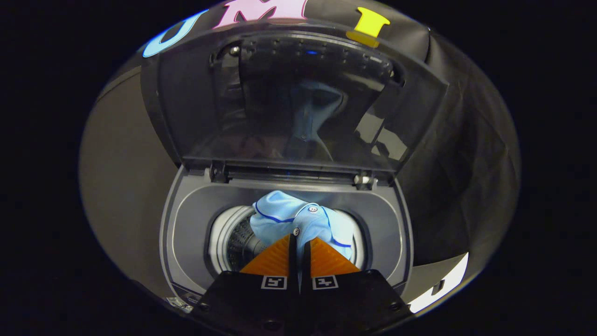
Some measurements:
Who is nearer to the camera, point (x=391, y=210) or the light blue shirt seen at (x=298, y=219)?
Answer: The light blue shirt seen at (x=298, y=219)
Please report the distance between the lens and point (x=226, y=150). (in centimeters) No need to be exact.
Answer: Approx. 20 centimeters
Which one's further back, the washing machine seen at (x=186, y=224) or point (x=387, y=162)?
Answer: Point (x=387, y=162)
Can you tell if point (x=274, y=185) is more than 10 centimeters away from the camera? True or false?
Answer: True
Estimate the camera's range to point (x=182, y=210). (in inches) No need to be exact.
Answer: Approx. 6 inches
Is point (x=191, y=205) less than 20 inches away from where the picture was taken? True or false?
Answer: True
